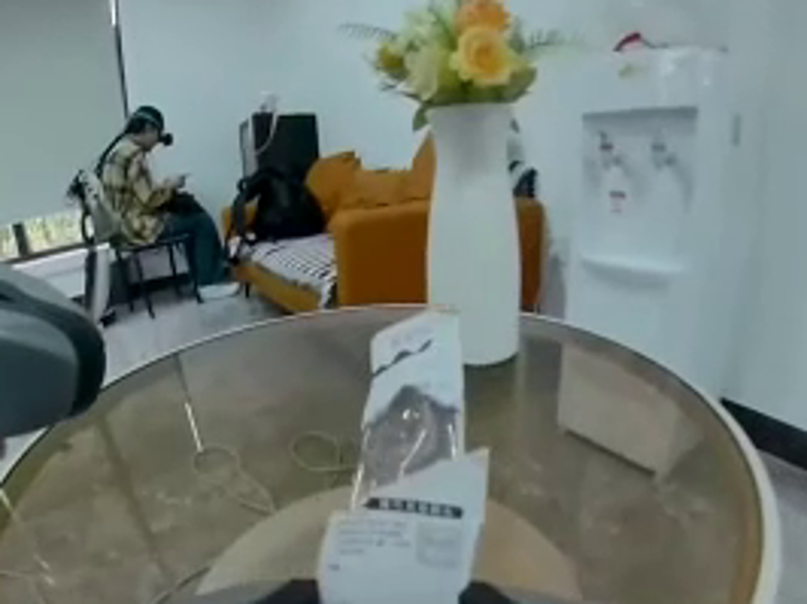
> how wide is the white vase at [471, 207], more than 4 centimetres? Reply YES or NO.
YES.
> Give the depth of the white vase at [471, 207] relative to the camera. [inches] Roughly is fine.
16 inches.
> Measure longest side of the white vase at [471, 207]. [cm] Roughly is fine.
24 centimetres.
